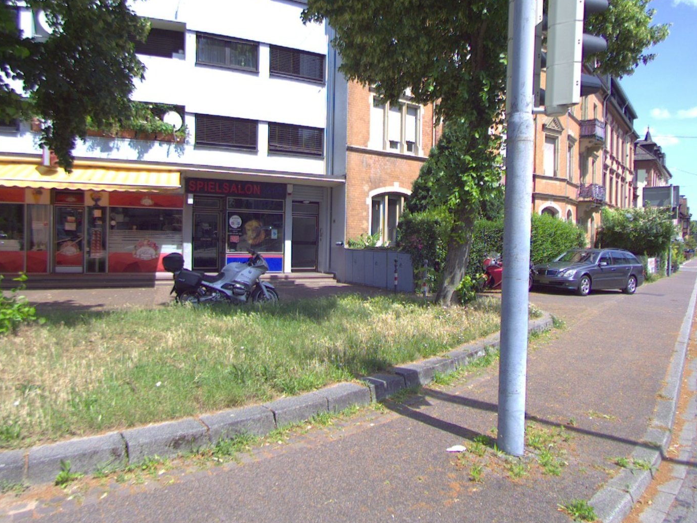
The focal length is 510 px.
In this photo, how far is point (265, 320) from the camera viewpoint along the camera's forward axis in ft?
23.4

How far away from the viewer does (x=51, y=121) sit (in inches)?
315

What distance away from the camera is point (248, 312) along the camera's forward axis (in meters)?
7.72

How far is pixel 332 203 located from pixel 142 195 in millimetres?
6592

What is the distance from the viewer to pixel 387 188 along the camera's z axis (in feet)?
61.7

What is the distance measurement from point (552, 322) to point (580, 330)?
455mm

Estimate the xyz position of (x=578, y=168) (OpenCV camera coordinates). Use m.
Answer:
(12.39, -4.86, 27.66)

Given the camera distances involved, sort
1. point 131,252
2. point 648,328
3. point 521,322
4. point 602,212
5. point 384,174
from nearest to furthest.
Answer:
point 521,322
point 648,328
point 131,252
point 384,174
point 602,212

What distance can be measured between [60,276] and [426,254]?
10.8 metres

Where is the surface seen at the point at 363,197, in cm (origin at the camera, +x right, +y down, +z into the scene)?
(52, -222, 1820)

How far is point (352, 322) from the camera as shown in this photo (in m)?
7.51

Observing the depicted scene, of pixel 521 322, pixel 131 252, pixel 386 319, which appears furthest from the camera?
pixel 131 252

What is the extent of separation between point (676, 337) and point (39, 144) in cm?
1085

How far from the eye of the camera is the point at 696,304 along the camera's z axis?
1455 centimetres

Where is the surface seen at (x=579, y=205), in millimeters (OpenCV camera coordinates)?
(12506, -2946, 27926)

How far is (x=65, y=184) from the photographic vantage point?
13.0 metres

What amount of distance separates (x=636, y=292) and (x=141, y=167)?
1667cm

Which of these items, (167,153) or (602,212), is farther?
(602,212)

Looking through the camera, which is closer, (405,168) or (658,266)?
(405,168)

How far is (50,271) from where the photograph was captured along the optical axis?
15440 millimetres

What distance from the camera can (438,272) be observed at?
993 cm

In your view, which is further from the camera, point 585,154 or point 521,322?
point 585,154

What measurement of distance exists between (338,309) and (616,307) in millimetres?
7604
